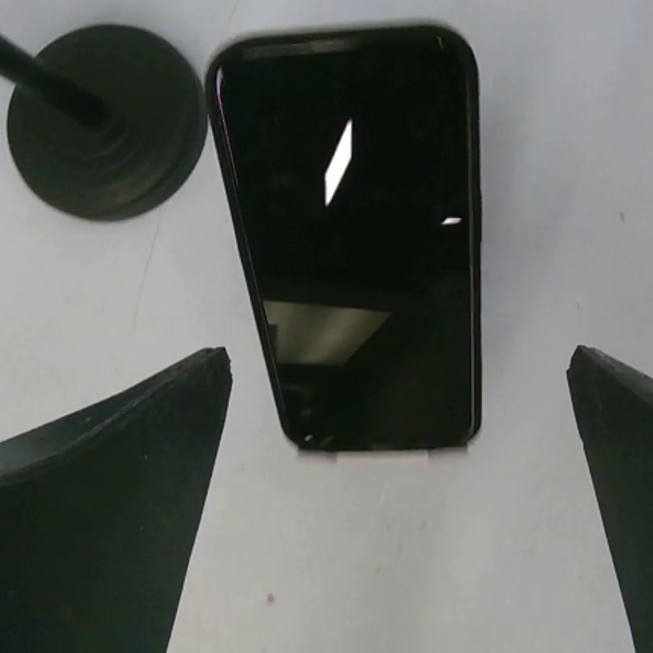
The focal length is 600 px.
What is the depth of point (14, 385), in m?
0.321
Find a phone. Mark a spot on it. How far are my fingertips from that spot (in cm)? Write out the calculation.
Where the fingertips would meet: pixel (397, 360), depth ≈ 14.9 cm
Phone: pixel (346, 129), depth ≈ 16.8 cm
Forward = object depth - fingertip depth = 16.8 - 14.9 = 1.9 cm
Right of the fingertips ≈ -1.5 cm
Down from the fingertips ≈ -6.3 cm
Straight-line distance = sqrt(forward^2 + right^2 + down^2) = sqrt(1.9^2 + (-1.5)^2 + (-6.3)^2) = 6.7 cm
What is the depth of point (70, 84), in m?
0.293
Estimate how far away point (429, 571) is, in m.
0.291
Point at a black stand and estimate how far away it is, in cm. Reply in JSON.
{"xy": [108, 111], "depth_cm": 31.8}
